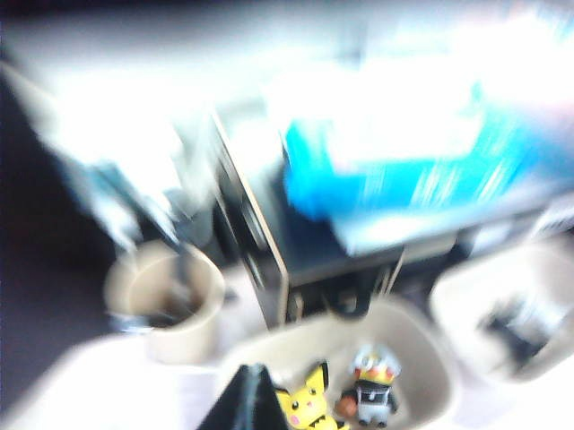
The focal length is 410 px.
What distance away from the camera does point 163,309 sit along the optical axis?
33.2cm

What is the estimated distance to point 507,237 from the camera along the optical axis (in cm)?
42.3

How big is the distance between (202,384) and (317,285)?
140 mm

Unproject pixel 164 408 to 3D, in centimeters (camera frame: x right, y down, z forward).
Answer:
(-10.8, 16.0, 34.0)

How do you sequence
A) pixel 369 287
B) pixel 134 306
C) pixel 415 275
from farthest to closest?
1. pixel 415 275
2. pixel 369 287
3. pixel 134 306

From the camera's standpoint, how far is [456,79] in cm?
38.0

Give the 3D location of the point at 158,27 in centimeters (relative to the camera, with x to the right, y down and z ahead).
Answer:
(-12.4, -17.2, 37.3)

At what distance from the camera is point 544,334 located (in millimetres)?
404

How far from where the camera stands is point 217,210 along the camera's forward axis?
1.434 ft

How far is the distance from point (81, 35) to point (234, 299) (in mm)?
276

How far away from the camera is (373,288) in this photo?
0.355 m

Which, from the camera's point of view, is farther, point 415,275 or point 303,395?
point 415,275

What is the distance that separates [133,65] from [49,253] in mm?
213

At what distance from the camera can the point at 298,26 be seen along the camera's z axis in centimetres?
41.2

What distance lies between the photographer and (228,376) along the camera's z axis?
31.8cm

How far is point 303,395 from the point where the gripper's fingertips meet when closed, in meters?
0.256

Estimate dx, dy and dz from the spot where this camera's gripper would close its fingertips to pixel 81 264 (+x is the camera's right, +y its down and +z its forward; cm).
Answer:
(-13.4, -0.5, 18.0)

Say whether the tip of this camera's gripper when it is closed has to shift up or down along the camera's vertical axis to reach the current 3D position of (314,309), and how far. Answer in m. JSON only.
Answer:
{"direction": "down", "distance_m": 0.041}

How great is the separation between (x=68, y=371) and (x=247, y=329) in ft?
0.512

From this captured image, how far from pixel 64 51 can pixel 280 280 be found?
274 mm

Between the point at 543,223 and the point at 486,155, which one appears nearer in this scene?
the point at 486,155

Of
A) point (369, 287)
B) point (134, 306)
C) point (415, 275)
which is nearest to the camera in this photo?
point (134, 306)

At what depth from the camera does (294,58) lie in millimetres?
424

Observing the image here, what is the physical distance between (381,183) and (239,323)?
0.195 metres

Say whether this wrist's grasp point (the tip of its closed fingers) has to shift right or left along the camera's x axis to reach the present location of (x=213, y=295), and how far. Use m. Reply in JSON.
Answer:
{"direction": "left", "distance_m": 0.052}

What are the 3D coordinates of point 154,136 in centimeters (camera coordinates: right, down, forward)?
(-14.2, -8.1, 41.6)

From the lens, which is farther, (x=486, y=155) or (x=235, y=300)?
(x=235, y=300)
